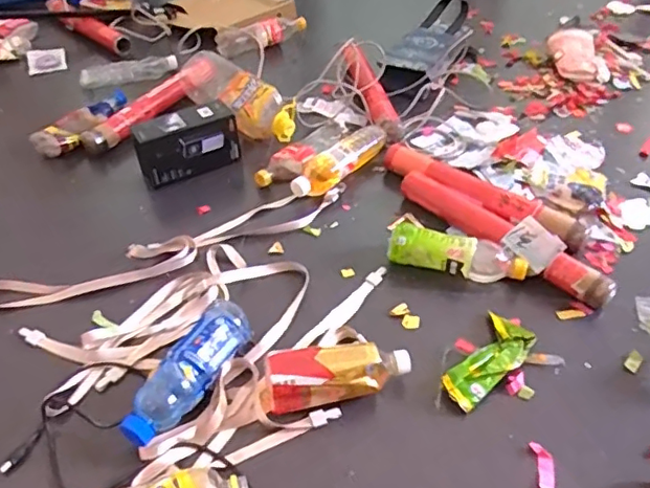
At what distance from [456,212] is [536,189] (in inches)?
5.95

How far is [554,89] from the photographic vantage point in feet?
4.119

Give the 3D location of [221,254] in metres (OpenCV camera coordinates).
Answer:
(-0.165, 0.017, 0.942)

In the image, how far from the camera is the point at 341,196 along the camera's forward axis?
104.2 centimetres

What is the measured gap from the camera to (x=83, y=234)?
1090 mm

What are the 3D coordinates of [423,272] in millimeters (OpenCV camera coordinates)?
(151, 44, 907)

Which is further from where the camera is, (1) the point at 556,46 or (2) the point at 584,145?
(1) the point at 556,46

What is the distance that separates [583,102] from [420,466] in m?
0.876

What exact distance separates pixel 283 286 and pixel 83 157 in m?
0.534

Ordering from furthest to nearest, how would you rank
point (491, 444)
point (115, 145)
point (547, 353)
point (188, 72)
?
point (188, 72) > point (115, 145) > point (547, 353) > point (491, 444)

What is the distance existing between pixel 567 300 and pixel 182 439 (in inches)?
22.10

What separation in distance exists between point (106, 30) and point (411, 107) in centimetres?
80.5

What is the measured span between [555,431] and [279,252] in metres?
0.473

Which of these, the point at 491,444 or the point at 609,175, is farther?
the point at 609,175

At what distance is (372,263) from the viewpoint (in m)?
0.914

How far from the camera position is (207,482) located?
2.090 feet

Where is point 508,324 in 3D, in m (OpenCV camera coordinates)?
(0.250, 0.109, 0.808)

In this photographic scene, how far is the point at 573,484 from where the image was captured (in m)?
0.670

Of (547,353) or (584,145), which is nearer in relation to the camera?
(547,353)

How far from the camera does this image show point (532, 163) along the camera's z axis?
1035mm

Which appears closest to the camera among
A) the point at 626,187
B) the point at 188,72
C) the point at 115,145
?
the point at 626,187

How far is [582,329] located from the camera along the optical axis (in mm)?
824

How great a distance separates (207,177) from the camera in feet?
3.588
